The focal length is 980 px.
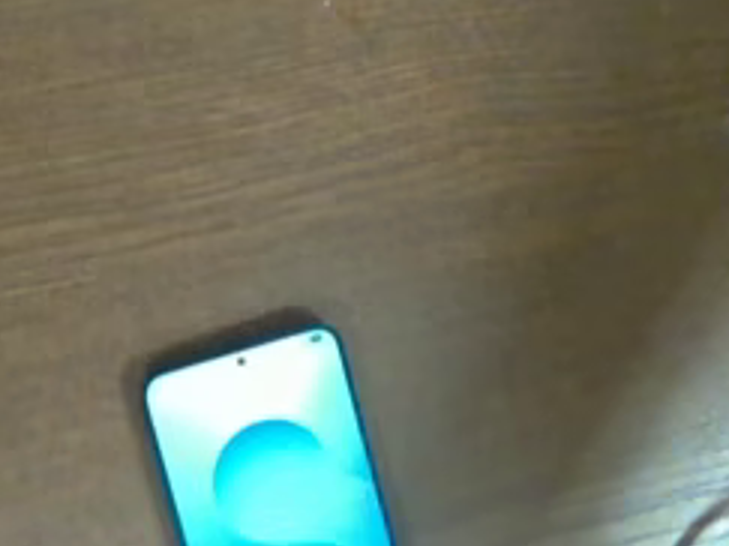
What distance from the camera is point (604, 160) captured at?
400 millimetres

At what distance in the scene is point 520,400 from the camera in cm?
39.1

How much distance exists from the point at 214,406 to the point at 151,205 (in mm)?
75

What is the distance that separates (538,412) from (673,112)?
137 mm

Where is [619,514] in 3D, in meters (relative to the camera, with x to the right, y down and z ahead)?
(0.103, 0.098, 0.405)

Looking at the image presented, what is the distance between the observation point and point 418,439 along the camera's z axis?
0.38 meters

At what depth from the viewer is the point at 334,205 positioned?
368mm

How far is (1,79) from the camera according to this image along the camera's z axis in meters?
0.33

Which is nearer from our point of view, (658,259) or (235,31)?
(235,31)

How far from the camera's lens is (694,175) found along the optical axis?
411mm

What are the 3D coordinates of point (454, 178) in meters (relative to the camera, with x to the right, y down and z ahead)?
(0.035, -0.037, 0.382)

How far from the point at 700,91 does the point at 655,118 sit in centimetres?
2.5

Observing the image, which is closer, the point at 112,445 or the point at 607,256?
the point at 112,445

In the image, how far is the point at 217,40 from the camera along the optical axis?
0.35 metres

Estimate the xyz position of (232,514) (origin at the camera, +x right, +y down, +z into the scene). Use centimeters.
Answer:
(-4.7, 8.6, 35.1)

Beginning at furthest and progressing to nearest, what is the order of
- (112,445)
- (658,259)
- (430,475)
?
(658,259) > (430,475) > (112,445)

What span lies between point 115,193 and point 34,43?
0.06 meters

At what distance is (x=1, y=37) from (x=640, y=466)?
298 mm

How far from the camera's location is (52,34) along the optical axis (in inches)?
13.32

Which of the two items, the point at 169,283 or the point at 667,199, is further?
the point at 667,199

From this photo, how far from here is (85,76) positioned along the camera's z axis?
342 millimetres

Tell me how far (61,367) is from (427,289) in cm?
13.9

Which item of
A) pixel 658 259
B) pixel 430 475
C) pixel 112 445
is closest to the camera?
pixel 112 445
